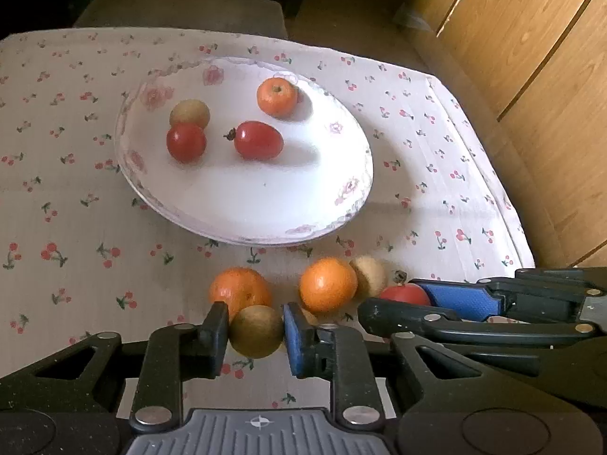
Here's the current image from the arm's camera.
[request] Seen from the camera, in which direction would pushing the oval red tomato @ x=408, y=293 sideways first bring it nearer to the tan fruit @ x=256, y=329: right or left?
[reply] left
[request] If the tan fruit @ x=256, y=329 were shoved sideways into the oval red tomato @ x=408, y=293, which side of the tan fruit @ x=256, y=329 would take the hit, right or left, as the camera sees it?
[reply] right
